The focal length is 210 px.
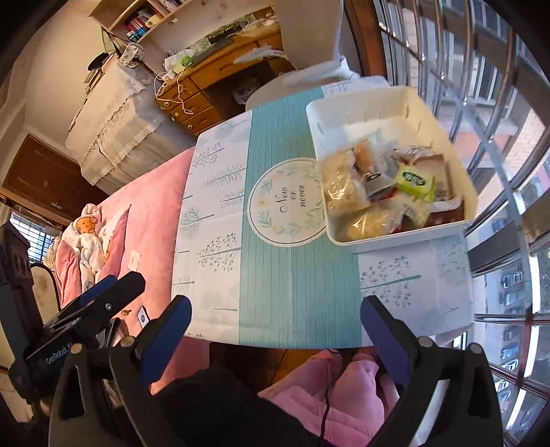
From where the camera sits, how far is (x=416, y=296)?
0.277 meters

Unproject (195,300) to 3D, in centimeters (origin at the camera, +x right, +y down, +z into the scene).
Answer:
(-19.1, 15.0, 45.4)

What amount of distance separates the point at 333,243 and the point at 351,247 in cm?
7.7

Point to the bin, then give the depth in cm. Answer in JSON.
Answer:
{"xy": [364, 106], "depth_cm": 37.2}

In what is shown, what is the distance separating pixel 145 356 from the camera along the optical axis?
6.5 centimetres

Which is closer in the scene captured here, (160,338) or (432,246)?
(160,338)

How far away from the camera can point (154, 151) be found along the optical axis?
149.4 cm

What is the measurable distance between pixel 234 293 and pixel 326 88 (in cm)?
60.7

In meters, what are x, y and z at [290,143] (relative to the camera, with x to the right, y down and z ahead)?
(0.035, -0.230, 0.480)

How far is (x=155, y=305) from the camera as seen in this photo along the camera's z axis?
0.698 meters

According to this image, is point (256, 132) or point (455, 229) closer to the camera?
point (455, 229)

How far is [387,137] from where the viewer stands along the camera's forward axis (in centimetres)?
37.8

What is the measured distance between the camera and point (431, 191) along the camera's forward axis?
0.239 meters

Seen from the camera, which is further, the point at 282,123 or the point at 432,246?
the point at 282,123

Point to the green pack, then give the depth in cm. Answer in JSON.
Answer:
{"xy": [414, 181], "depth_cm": 25.1}

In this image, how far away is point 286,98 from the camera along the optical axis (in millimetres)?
548

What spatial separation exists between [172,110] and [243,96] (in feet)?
1.928

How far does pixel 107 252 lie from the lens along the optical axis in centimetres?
91.9

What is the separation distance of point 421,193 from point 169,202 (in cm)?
90.0
